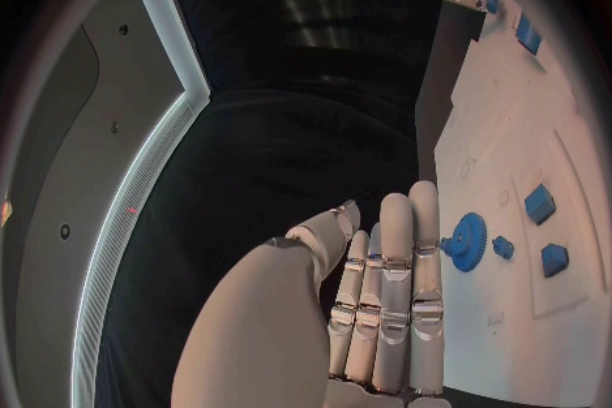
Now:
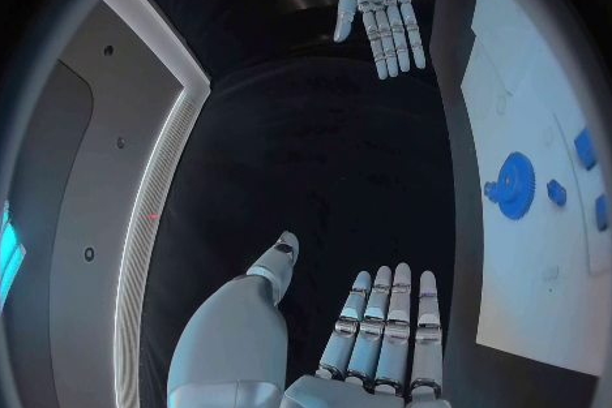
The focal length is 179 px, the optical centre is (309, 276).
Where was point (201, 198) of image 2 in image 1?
[183, 205]
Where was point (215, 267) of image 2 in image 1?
[187, 277]
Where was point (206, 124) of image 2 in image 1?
[200, 133]
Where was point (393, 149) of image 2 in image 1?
[370, 196]
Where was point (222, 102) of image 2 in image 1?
[219, 115]
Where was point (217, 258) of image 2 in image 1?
[189, 269]
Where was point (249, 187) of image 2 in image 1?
[231, 205]
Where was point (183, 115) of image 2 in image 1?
[179, 117]
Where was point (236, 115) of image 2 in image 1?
[230, 132]
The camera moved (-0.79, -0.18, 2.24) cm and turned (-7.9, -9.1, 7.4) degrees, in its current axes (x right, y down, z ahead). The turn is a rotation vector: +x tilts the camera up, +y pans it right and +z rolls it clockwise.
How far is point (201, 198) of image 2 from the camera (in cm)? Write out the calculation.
Same point in image 1: (183, 205)
Lens distortion: too large to triangulate
Depth by eye ~ 86.2 cm
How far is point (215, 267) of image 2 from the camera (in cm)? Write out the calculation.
Same point in image 1: (187, 277)
Lens distortion: too large to triangulate
Depth by eye ~ 78.6 cm
